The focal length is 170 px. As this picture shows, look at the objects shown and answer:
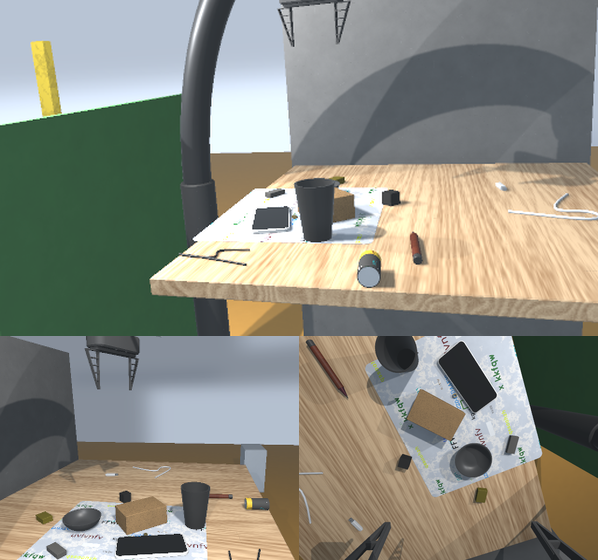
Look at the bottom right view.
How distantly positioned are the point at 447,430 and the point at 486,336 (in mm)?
228

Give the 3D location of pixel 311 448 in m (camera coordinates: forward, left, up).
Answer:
(0.463, 0.365, -0.002)

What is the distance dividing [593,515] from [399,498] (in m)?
1.63

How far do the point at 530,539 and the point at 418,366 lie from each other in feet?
2.10

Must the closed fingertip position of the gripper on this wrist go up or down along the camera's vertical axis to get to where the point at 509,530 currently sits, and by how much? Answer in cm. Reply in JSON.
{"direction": "down", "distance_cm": 21.2}

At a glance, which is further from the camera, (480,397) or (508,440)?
(508,440)

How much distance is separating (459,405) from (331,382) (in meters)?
0.31

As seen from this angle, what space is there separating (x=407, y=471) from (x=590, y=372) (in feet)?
2.20

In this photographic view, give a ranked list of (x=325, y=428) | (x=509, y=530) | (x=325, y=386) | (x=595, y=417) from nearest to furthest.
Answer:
1. (x=325, y=386)
2. (x=325, y=428)
3. (x=595, y=417)
4. (x=509, y=530)

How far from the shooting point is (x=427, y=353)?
39.9cm

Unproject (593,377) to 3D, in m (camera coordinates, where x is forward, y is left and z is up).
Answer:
(0.572, -0.475, 0.232)

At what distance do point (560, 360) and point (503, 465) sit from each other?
1.735 feet

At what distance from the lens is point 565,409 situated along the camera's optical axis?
774 millimetres

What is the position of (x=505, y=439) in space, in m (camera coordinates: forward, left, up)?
(0.470, -0.153, 0.022)

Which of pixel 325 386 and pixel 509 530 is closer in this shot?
pixel 325 386

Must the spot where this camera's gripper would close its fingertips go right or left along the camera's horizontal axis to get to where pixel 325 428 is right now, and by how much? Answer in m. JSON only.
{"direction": "left", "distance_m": 0.325}

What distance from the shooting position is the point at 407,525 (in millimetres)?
552

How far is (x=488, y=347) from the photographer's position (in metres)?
0.40

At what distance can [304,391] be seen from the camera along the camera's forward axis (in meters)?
0.42

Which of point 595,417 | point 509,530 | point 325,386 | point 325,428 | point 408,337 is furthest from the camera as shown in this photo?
point 509,530

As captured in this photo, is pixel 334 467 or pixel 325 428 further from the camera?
pixel 334 467

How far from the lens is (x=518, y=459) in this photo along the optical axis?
19.28 inches

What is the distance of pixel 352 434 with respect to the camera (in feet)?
1.49

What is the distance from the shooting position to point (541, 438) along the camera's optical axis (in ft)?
3.61

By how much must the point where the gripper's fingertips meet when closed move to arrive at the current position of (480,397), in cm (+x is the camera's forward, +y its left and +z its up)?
(29.4, -6.8, 18.2)

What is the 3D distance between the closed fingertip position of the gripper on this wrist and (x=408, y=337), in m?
0.33

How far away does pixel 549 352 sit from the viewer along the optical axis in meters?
0.73
